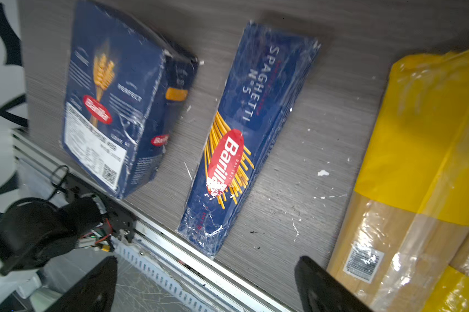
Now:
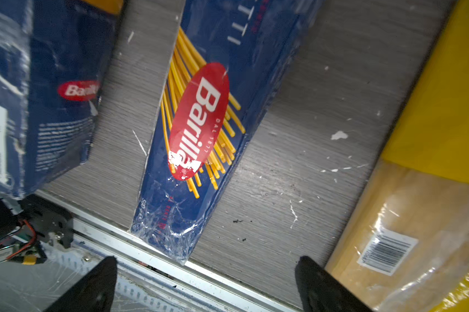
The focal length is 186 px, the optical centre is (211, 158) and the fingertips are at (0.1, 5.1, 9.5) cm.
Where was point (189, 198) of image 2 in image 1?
[218, 208]
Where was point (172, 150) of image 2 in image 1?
[209, 177]
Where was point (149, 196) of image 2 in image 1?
[193, 205]
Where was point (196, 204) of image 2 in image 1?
[222, 213]
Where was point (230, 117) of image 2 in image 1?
[245, 159]
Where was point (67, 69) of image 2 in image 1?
[157, 130]
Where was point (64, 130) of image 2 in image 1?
[148, 161]
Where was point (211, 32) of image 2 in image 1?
[233, 115]
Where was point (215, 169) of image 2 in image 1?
[235, 190]
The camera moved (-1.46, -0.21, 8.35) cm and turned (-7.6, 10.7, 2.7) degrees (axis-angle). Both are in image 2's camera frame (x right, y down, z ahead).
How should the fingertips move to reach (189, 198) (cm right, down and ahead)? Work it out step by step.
Same point in image 1: (218, 208)
Lens distortion: small, but non-square pixels can throw off triangulation
Depth ≈ 15.0 cm
Right of the camera ≈ -1.8 cm
Down from the camera ≈ 3.0 cm
Offset = (right, down, depth) − fingertips = (-1.8, 3.0, 15.0) − (0.1, 5.1, 9.5) = (-1.9, -2.1, 5.5) cm
Between the fingers? no
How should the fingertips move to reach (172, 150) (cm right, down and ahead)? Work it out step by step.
Same point in image 1: (209, 177)
Lens distortion: small
Corrected for the turn = (209, 177) rotated by (7.6, -10.7, -2.7) degrees = (174, 153)
Parallax in y = 153 − 150 = 3 px, too small to triangulate
Depth ≈ 13.7 cm
Right of the camera = (x − centre x) × depth ÷ focal length = (172 − 211) × 13.7 ÷ 186 = -2.9 cm
Down from the camera = (y − centre y) × depth ÷ focal length = (150 − 158) × 13.7 ÷ 186 = -0.6 cm
Offset = (right, down, depth) − fingertips = (-2.9, -0.6, 13.7) − (0.1, 5.1, 9.5) = (-3.0, -5.7, 4.2) cm
Between the fingers? no
